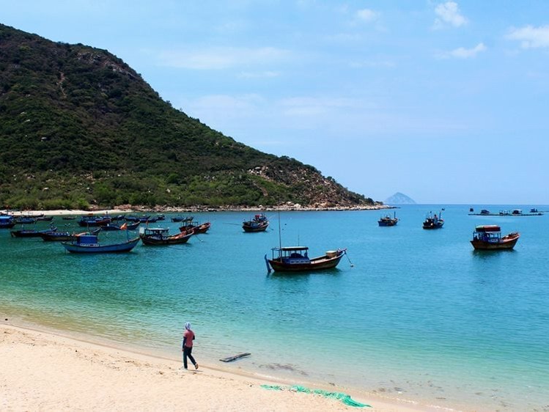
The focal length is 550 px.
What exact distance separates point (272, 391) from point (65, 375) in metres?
4.83

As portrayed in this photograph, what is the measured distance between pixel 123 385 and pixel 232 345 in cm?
547

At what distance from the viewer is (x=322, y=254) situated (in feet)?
157

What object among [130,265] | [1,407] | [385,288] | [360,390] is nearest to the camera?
[1,407]

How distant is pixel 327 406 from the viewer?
36.6 feet

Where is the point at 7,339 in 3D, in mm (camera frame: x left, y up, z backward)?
(7844, -3914, -16061)

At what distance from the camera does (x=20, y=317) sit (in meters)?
20.8

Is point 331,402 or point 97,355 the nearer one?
point 331,402

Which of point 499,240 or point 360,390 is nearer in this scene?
point 360,390

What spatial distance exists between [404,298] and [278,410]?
1706 cm

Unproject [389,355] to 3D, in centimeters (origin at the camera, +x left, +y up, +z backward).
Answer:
(-335, -438, -1624)

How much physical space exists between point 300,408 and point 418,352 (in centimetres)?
685

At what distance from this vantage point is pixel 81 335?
18101 millimetres

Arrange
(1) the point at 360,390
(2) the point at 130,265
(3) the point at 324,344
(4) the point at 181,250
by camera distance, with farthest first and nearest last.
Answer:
(4) the point at 181,250, (2) the point at 130,265, (3) the point at 324,344, (1) the point at 360,390

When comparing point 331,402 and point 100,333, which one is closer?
point 331,402

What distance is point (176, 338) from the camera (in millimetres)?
17827

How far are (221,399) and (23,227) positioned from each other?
66964 mm

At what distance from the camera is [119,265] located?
3823 cm

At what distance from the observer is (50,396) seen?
11178mm

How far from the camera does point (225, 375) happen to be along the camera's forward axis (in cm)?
1359

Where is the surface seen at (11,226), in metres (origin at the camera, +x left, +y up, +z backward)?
(33.74, -2.69, -70.06)

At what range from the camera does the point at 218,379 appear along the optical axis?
42.4ft

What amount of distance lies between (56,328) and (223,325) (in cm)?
581
